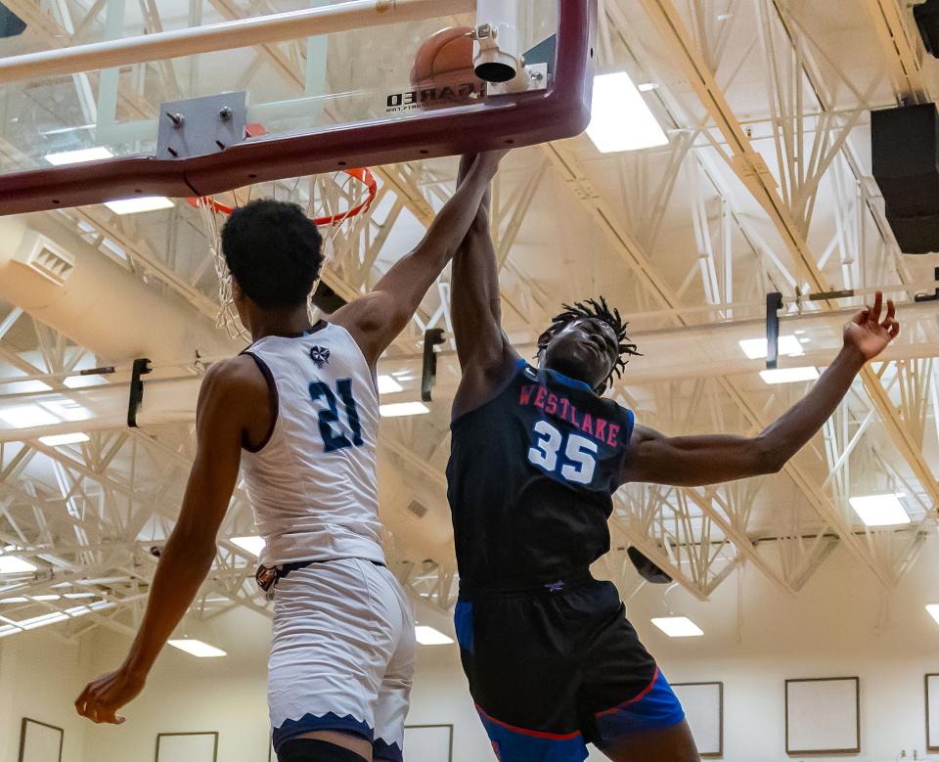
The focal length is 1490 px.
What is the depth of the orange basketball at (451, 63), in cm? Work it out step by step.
Endpoints: (447, 27), (447, 107)
Real span ≈ 25.0 cm
Apparent span = 107 − 27 = 80 px
Depth = focal length × real span / apparent span = 1490 × 25.0 / 80 = 465.6 cm
